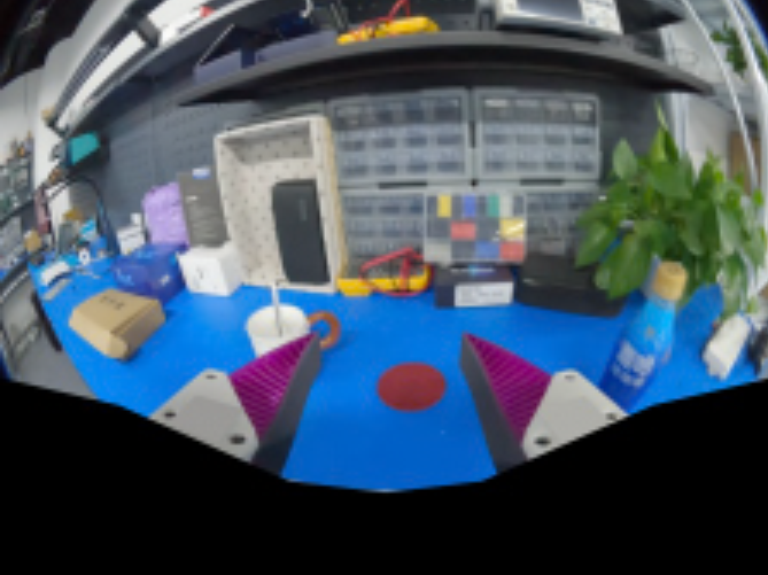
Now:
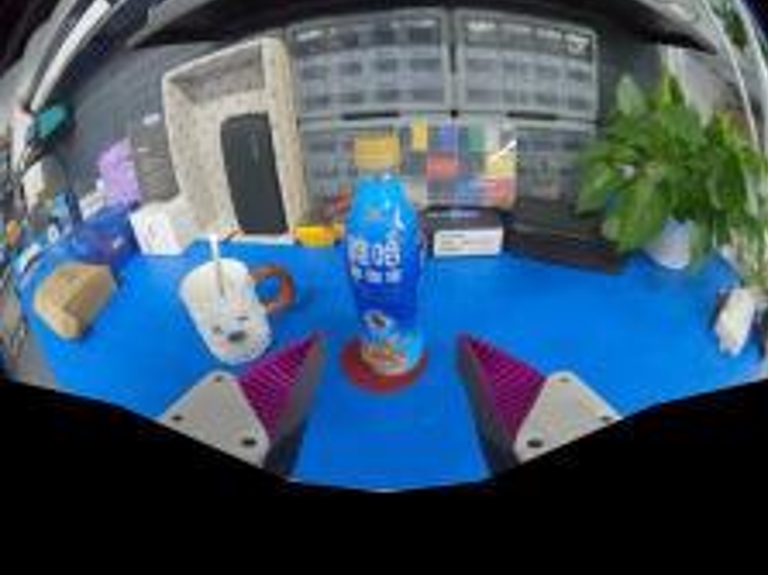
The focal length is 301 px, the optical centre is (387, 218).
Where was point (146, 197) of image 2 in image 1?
[193, 241]
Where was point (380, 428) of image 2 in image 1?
[407, 438]
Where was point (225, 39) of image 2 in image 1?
[268, 101]
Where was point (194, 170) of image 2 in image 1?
[243, 222]
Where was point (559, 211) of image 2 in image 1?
[561, 267]
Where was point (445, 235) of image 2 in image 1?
[464, 289]
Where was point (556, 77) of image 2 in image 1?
[563, 144]
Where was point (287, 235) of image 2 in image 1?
[329, 285]
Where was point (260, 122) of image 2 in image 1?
[308, 189]
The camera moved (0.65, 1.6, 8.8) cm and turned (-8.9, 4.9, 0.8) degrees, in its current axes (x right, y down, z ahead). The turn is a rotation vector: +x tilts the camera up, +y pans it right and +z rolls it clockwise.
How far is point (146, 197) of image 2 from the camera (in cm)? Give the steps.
Match in image 1: (193, 241)
Lens distortion: too large to triangulate
Depth by eye: about 51.9 cm
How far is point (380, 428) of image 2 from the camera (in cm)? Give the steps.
Match in image 1: (407, 438)
Lens distortion: too large to triangulate
Depth by eye: about 21.8 cm
